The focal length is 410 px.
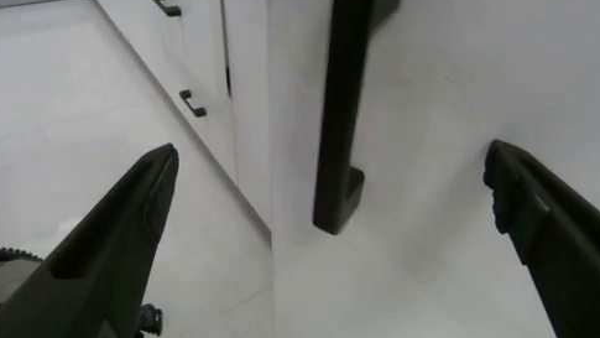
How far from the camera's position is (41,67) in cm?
137.5

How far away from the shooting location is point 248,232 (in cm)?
86.7

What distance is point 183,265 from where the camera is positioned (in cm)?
81.4

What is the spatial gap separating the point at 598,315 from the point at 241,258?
78.4 centimetres

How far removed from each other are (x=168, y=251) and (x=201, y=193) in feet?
0.536

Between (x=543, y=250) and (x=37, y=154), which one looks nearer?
(x=543, y=250)

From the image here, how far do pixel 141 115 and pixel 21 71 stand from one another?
22.08 inches

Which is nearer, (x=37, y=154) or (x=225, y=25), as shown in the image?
(x=225, y=25)

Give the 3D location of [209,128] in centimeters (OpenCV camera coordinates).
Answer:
(-21.1, -9.4, 94.2)

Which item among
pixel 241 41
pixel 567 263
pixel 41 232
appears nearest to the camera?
pixel 567 263

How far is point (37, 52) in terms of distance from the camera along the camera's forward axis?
1.449 meters

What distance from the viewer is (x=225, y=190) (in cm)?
95.3

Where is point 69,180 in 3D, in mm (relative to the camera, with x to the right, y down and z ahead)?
(-562, 28, 989)

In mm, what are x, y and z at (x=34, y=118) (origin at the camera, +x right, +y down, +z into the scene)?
(-773, -147, 1176)

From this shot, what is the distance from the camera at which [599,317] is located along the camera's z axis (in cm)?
7.3

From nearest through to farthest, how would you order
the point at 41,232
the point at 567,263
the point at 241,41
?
the point at 567,263 < the point at 241,41 < the point at 41,232

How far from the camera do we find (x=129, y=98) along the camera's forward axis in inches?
47.93

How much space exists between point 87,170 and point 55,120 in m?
0.265

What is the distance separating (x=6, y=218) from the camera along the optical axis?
0.912 metres

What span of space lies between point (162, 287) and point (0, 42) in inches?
52.82

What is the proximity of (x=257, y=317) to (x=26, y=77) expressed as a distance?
3.859 ft

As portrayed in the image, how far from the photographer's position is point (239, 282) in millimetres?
780
